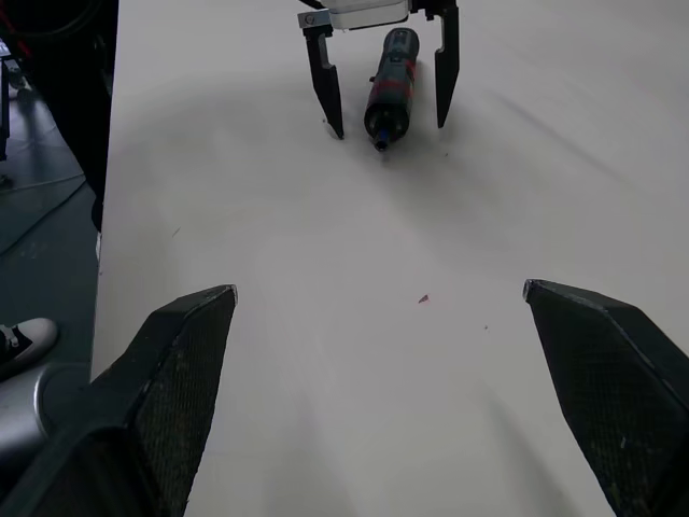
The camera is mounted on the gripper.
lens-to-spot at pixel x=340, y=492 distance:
157mm
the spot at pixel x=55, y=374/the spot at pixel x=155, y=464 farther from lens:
the spot at pixel x=55, y=374
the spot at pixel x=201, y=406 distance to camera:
79mm
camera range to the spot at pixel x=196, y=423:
76mm
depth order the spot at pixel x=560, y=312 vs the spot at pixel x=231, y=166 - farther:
the spot at pixel x=231, y=166
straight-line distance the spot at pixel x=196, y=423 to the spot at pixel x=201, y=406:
3mm
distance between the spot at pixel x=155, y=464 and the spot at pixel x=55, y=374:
333mm
